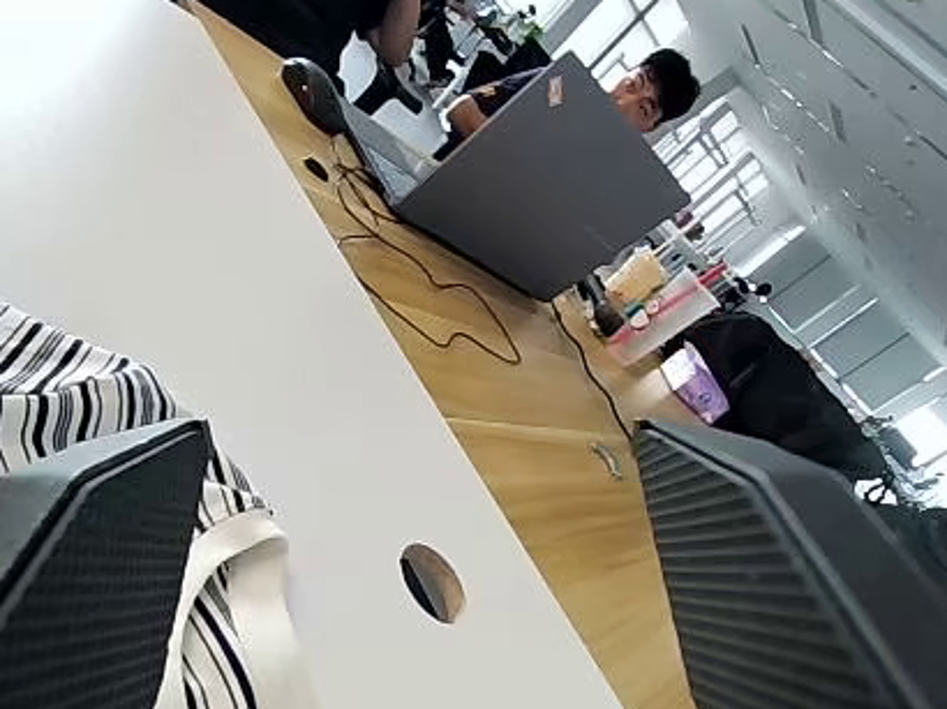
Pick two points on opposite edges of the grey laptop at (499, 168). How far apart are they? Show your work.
Physical size ~ 23.8 cm
Endpoints: (419, 230), (603, 90)
Size in pixels = sqrt((603 - 419)**2 + (230 - 90)**2) = 231 px
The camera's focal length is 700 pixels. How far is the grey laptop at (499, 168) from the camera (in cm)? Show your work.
Distance = focal length * physical size / size in pixels = 700 * 23.8 / 231 = 72.1 cm
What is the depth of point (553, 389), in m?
0.772
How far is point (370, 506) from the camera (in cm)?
39.1
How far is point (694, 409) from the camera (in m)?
1.266
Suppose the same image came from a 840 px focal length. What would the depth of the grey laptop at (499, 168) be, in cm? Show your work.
Distance = focal length * physical size / size in pixels = 840 * 23.8 / 231 = 86.5 cm
